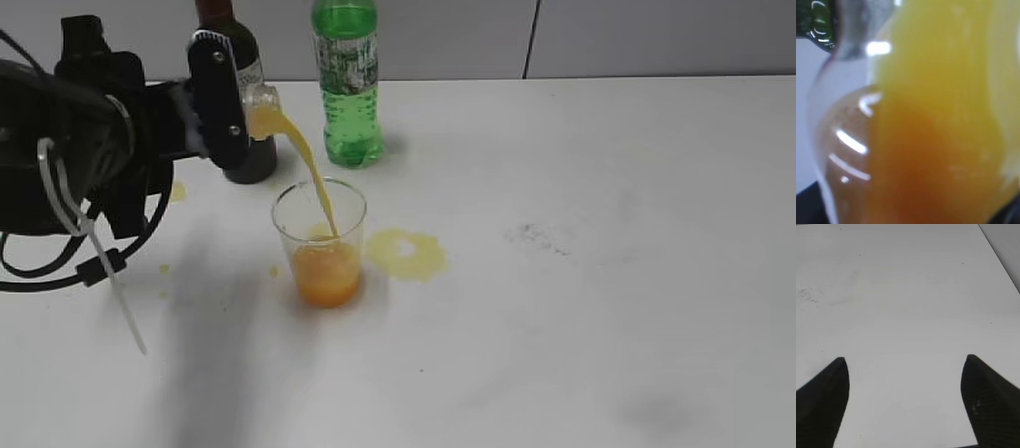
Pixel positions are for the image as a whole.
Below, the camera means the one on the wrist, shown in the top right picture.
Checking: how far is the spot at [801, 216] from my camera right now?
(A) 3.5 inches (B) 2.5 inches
B
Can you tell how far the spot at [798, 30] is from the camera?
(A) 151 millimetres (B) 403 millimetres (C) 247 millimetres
A
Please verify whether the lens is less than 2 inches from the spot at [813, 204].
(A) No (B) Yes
A
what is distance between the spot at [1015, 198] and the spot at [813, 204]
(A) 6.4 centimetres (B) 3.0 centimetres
A
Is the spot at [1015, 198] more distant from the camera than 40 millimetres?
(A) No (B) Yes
B
